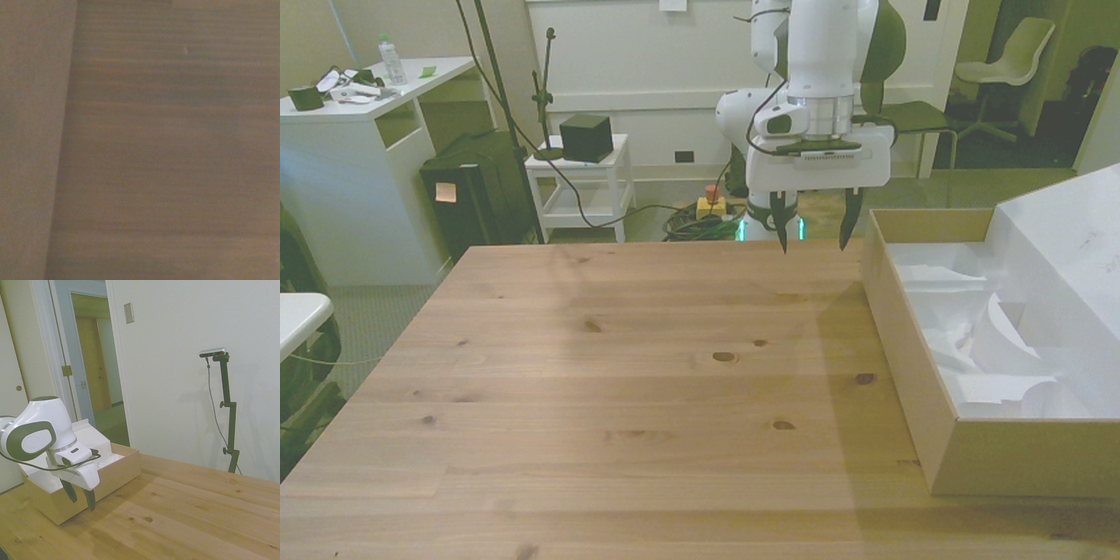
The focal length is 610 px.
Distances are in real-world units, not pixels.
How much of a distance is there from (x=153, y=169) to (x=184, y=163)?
1.2cm

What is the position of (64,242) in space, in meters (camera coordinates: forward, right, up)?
(0.232, -0.027, -0.037)

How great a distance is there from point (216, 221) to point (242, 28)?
75 millimetres

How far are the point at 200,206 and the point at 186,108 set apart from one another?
1.49 inches

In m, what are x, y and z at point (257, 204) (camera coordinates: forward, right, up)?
(0.226, 0.043, -0.024)

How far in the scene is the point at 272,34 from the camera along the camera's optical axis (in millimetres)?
235

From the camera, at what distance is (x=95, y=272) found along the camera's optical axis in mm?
229

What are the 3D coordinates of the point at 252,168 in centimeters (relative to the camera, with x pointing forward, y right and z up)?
(22.8, 4.2, -1.1)

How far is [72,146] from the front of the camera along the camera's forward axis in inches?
9.31

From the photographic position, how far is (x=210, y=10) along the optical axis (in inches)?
9.40

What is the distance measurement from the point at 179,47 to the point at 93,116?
0.042 metres

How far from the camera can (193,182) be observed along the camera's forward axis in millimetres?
230

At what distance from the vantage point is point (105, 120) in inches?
9.32

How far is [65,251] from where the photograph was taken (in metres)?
0.231

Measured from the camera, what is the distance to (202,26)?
238 mm

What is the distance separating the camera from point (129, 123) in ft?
0.773

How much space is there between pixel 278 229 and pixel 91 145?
77 millimetres

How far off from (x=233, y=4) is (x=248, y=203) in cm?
7.8
